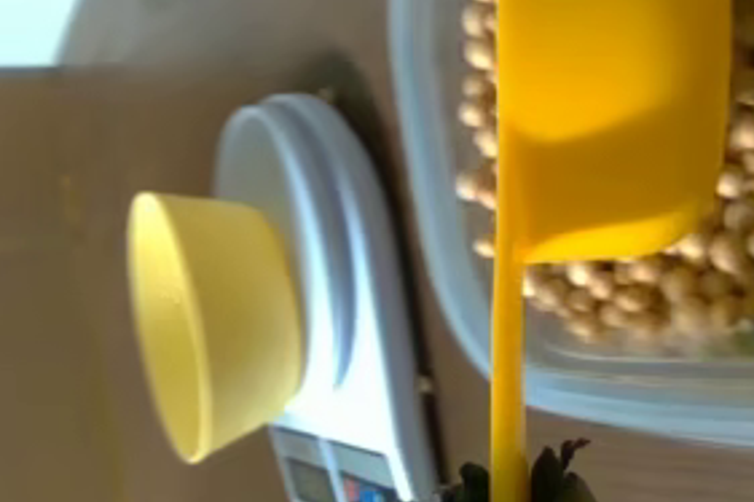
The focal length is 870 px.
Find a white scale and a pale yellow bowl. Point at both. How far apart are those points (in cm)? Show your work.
White scale: at (352, 449), depth ≈ 38.7 cm
Pale yellow bowl: at (210, 267), depth ≈ 34.1 cm
Offset in the image plane ≈ 9.6 cm
Depth offset = 38.7 − 34.1 = 4.6 cm
Total distance = √(offset in the image plane² + depth offset²) = √(9.6² + 4.6²) = 10.6 cm
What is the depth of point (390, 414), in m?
0.349
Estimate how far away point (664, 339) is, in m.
0.164
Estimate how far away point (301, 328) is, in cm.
36.6
